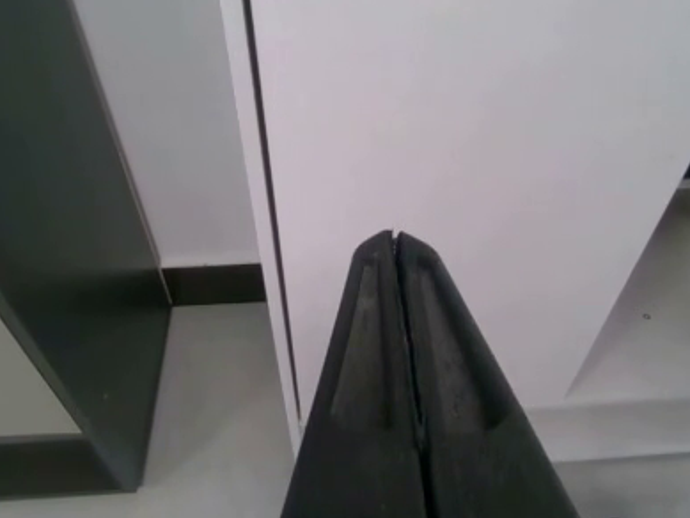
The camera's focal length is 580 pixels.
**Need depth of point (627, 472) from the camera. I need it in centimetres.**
roughly 61.6 cm

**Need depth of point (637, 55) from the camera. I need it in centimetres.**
roughly 27.3 cm

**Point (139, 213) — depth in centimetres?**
roughly 65.5 cm

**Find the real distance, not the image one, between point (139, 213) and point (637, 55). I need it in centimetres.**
roughly 53.3 cm

